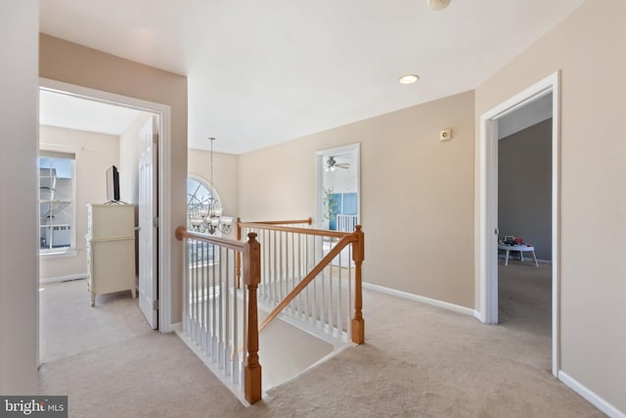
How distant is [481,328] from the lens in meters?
2.56

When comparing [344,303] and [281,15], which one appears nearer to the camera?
[281,15]

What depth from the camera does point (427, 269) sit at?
3.23m

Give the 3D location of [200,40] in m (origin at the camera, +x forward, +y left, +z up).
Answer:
(2.05, 0.86, 1.28)

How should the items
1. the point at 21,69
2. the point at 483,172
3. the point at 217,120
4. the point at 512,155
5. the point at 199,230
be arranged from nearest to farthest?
the point at 21,69
the point at 483,172
the point at 217,120
the point at 199,230
the point at 512,155

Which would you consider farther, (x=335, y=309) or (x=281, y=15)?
(x=335, y=309)

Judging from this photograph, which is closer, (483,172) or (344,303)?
(483,172)

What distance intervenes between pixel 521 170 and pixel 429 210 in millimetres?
4426

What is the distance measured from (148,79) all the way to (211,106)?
101 centimetres

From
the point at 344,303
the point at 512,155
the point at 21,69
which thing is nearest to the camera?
the point at 21,69

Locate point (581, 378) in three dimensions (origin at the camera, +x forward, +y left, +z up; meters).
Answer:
(1.66, -1.65, -1.04)

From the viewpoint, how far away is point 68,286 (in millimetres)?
4000

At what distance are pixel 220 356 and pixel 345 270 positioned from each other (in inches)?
110

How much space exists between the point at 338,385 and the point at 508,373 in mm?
1200

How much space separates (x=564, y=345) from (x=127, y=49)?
385cm

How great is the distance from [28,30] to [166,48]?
1607 millimetres

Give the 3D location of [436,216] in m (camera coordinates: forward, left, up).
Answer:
(3.17, -1.46, -0.09)

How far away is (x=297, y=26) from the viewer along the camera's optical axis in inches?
74.9

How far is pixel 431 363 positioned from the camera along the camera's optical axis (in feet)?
6.58

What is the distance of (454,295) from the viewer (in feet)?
9.89

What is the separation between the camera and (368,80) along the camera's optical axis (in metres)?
2.72

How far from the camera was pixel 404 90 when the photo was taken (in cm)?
294

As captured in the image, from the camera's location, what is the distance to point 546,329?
255 centimetres
